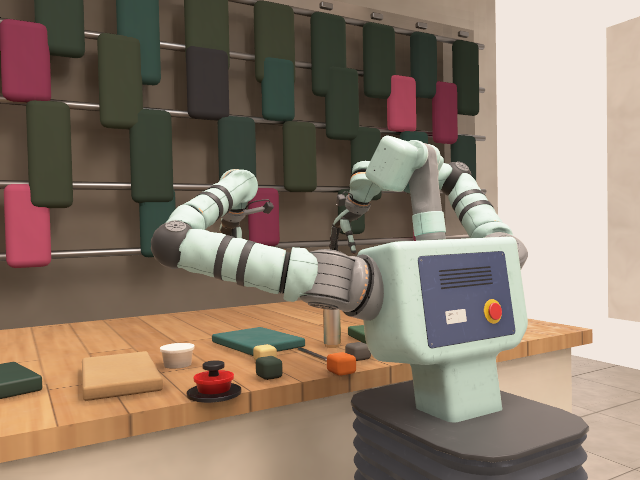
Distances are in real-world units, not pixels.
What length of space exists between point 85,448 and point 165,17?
2789 mm

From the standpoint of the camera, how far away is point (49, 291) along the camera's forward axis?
3.00m

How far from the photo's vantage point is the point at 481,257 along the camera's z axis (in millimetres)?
1082

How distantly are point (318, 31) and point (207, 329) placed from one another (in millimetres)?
2218

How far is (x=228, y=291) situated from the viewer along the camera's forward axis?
11.515 ft

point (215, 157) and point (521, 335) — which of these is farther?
point (215, 157)

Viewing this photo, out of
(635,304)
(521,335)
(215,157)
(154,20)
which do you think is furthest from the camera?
(635,304)

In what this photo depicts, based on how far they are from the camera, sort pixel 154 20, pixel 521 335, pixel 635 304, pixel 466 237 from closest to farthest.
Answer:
pixel 521 335
pixel 154 20
pixel 466 237
pixel 635 304

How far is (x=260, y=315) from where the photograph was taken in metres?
2.43

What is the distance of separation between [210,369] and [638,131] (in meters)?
6.76

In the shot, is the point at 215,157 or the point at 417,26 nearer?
the point at 215,157

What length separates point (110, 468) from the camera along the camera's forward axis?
47.64 inches

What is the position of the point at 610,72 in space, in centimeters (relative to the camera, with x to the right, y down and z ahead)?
(357.4, -206.1, 675.5)

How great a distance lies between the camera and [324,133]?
384.4 cm

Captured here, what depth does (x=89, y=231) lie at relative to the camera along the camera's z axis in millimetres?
3095

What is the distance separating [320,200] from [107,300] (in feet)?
5.03

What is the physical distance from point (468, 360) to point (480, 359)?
3.3 cm

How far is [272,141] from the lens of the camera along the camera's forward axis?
3.65 metres

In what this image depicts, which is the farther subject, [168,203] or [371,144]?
[371,144]

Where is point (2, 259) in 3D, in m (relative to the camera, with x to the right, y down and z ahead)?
(-1.570, 0.096, 2.715)

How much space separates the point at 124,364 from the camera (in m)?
1.47

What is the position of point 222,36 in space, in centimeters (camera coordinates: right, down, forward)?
(-56.7, -118.2, 319.0)

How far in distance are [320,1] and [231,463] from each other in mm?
3385
